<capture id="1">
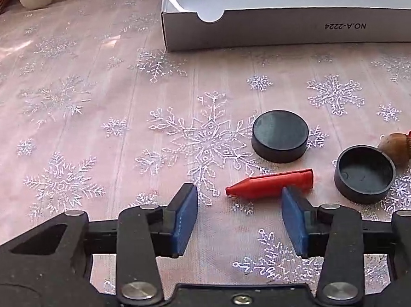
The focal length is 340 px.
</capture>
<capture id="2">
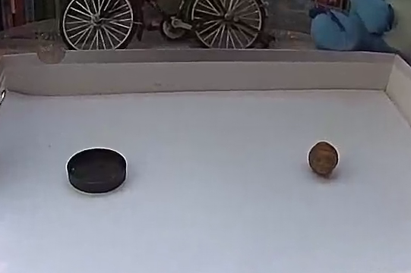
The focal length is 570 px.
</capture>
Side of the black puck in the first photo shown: right.
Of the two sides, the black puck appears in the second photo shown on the left.
